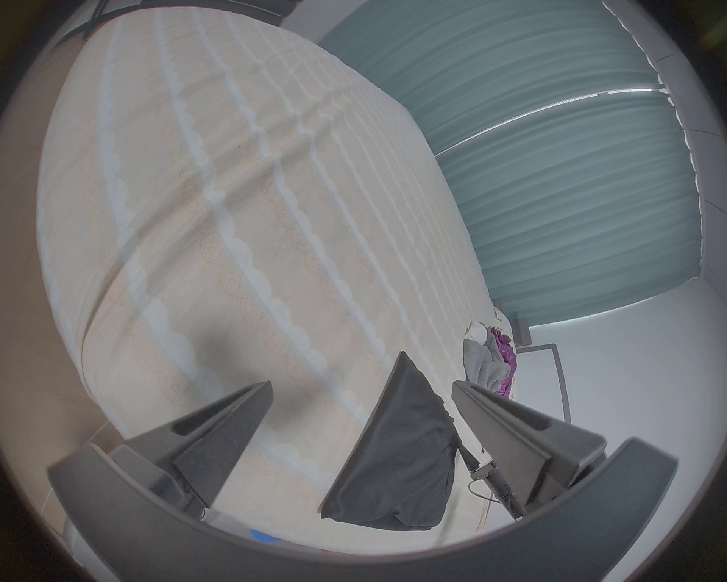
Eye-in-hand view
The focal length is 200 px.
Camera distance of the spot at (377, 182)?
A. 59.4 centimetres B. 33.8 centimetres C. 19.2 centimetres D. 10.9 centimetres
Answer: B
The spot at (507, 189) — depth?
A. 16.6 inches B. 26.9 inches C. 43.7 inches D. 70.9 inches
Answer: C
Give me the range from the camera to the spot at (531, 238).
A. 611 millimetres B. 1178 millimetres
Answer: B
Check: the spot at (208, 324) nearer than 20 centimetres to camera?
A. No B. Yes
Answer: B
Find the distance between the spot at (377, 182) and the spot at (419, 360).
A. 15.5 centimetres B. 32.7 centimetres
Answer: B
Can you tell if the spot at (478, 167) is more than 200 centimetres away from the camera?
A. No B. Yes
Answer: A
